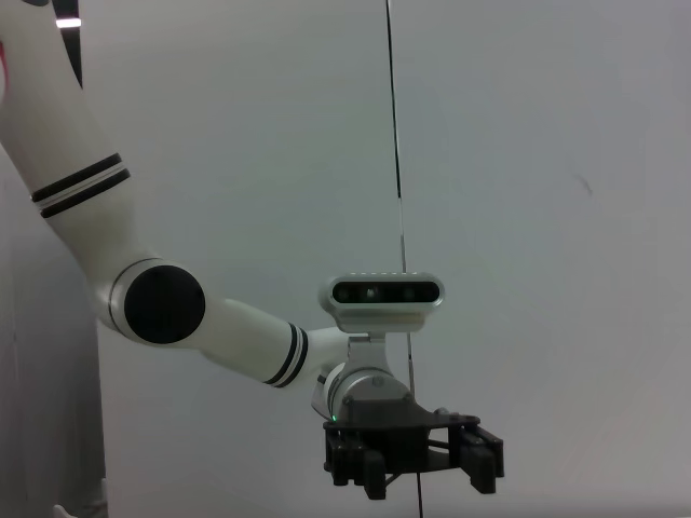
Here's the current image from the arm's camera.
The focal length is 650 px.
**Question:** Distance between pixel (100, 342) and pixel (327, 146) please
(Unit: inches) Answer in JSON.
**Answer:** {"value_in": 14.1}

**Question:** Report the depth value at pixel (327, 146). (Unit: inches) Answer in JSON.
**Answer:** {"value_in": 31.6}

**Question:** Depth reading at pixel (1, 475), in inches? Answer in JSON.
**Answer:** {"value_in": 45.6}

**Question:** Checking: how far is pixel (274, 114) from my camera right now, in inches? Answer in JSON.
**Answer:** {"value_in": 31.8}

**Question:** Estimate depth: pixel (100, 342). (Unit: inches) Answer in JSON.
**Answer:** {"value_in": 30.7}

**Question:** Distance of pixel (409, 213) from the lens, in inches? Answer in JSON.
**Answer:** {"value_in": 31.2}

